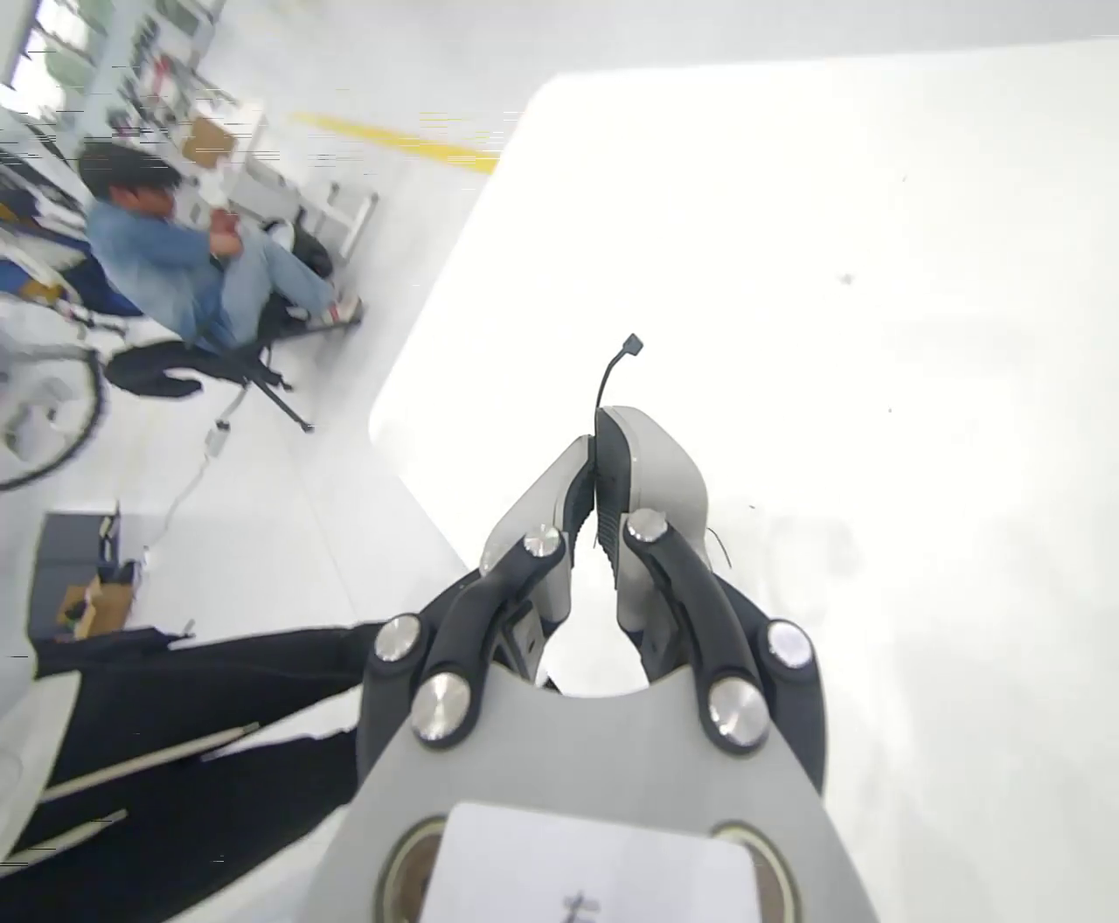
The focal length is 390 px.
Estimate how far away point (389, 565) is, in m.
1.645
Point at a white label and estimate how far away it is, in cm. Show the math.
Location: (503, 866)
Endpoints: (436, 863), (752, 863)
Size in the image = 752 - 436 = 316 px
True size ≈ 3.6 cm
Distance = focal length * true size / size in the image = 390 * 3.6 / 316 = 4.4 cm
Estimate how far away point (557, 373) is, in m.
0.427
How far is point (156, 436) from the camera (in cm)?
350.2
